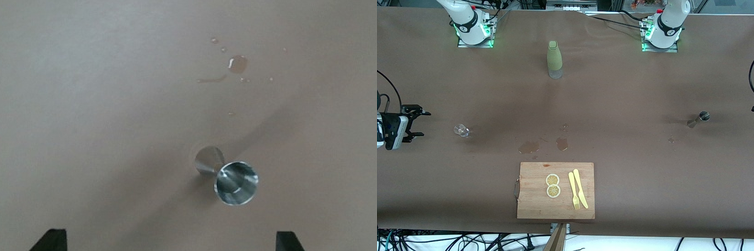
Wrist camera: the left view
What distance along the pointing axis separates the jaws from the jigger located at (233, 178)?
9.3 inches along the approach axis.
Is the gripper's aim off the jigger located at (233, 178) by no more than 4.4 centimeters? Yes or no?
No.
